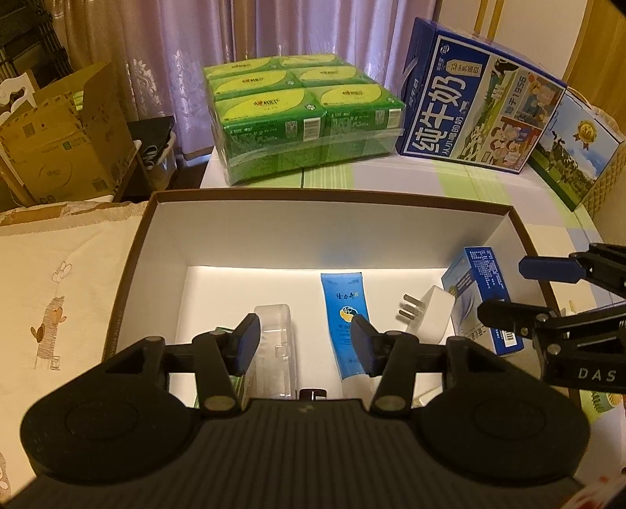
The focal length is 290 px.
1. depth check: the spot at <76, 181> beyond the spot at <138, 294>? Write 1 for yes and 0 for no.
1
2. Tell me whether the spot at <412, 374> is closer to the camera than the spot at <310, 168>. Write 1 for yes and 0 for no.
1
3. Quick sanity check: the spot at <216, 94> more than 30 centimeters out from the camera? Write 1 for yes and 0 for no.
1
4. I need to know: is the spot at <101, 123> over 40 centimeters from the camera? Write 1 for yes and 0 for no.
1
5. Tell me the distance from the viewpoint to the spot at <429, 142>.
It's about 43 centimeters away.
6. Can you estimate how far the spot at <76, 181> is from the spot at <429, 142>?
Roughly 101 centimeters.
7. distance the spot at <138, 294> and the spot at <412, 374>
It's about 20 centimeters.
